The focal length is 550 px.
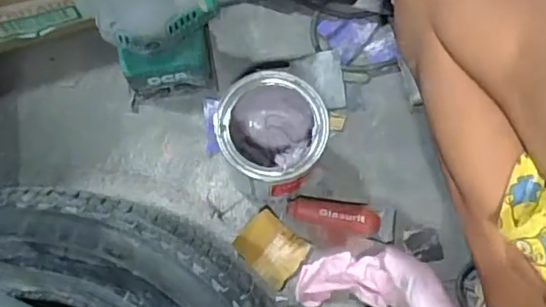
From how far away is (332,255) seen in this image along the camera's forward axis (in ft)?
1.987

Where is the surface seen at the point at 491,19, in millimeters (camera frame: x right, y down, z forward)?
(167, -102, 420)

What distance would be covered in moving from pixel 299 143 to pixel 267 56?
0.126 meters

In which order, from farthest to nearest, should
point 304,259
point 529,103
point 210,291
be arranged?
point 304,259, point 210,291, point 529,103

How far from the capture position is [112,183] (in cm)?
62.8

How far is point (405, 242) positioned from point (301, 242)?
11.4cm

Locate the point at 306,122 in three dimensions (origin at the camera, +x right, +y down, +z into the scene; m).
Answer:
(0.037, -0.034, 0.607)

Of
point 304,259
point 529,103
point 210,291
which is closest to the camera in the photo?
point 529,103

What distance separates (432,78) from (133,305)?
0.311m

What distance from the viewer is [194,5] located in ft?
1.785

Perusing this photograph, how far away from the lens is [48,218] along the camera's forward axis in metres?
0.467

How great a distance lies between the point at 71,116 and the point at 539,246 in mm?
507

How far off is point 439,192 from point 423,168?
0.104 ft

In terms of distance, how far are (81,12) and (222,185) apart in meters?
0.254

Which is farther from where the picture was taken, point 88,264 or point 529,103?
point 88,264

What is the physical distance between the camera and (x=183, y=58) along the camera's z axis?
607 millimetres

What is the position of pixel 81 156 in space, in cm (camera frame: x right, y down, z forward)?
(-22.1, 0.4, 63.4)

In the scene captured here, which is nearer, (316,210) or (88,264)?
(88,264)

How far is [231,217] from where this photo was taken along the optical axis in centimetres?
61.5

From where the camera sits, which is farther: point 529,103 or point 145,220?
point 145,220

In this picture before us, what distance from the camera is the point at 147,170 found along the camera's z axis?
0.631 metres

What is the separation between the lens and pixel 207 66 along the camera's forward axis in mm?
626

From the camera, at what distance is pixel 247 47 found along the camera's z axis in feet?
2.183
